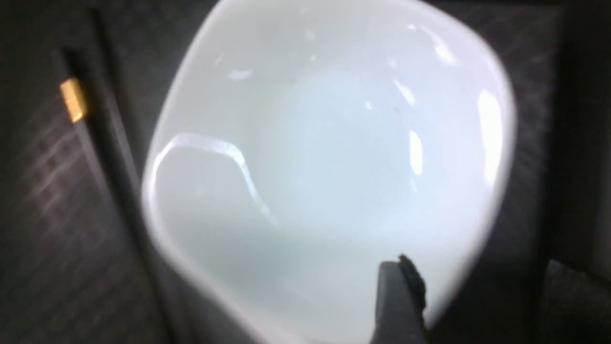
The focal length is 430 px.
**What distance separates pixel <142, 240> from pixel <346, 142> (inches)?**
~4.2 in

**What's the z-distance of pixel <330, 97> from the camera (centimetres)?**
~18.4 cm

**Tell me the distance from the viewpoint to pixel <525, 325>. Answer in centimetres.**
~16.8 cm

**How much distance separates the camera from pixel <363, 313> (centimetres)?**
~16.4 cm

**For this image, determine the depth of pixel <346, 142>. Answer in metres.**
~0.183 m

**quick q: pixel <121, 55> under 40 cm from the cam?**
yes

